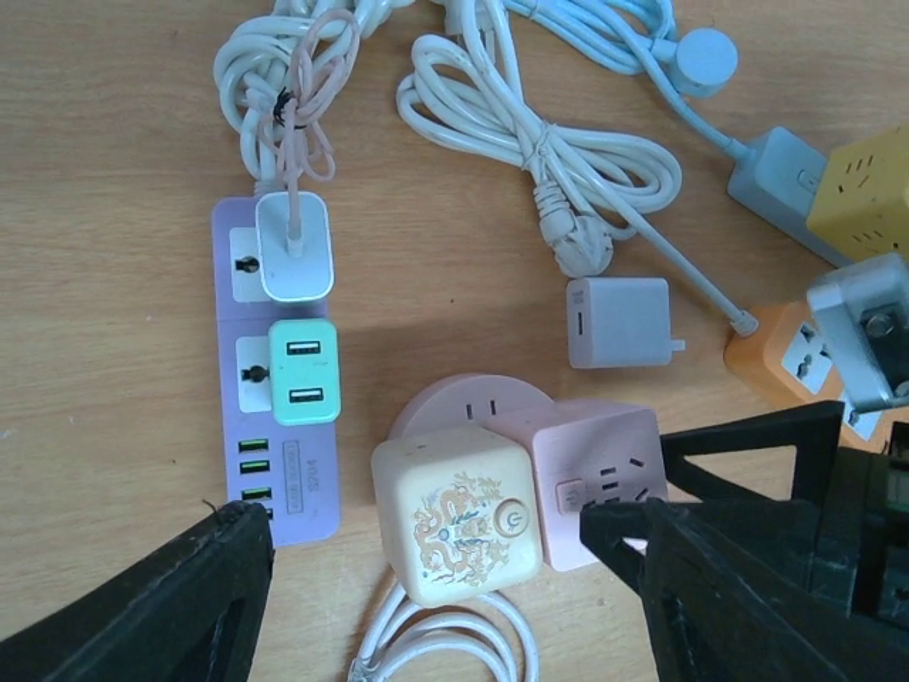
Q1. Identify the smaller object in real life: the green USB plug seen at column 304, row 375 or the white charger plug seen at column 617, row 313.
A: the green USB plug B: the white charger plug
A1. A: the green USB plug

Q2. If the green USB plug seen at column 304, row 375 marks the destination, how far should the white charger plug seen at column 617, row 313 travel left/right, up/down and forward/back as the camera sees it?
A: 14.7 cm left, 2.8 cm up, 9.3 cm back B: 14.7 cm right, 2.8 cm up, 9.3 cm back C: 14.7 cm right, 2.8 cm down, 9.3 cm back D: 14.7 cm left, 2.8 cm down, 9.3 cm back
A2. D: 14.7 cm left, 2.8 cm down, 9.3 cm back

